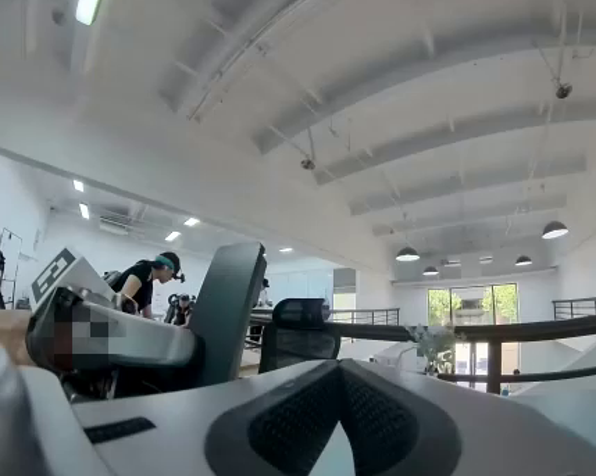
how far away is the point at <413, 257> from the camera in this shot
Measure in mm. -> It's about 3944mm away.
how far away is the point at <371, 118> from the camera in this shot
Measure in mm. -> It's about 2822mm away.
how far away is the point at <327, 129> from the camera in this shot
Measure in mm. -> It's about 3137mm away.
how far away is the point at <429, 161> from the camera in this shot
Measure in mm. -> It's about 3343mm away.
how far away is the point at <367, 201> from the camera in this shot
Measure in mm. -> It's about 5020mm away.
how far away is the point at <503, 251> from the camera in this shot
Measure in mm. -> It's about 4292mm away.
